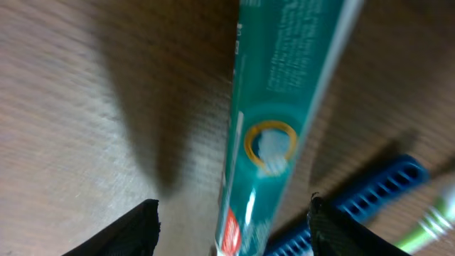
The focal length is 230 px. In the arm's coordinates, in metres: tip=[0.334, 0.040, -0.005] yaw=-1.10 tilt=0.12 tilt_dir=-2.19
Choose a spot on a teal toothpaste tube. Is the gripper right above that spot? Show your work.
Teal toothpaste tube: at (293, 31)
Where the gripper would land: (227, 210)
Gap right in the picture ~ 0.014 m
Gap up in the picture ~ 0.070 m
Picture right, in the arm's axes = (cos(yaw), sin(yaw)) = (cos(-1.10), sin(-1.10)) = (0.454, -0.891)
Picture up, in the arm's axes = (-sin(yaw), cos(yaw)) = (0.891, 0.454)
Move = gap right * picture right + gap up * picture up = 0.014 * (0.454, -0.891) + 0.070 * (0.891, 0.454) = (0.069, 0.019) m
Target = tip + move = (0.334, 0.040) + (0.069, 0.019) = (0.403, 0.059) m
Distance to move = sqrt(0.069**2 + 0.019**2) = 0.072 m
Lined up (within 0.02 m)? 0.072 >= 0.02, so no
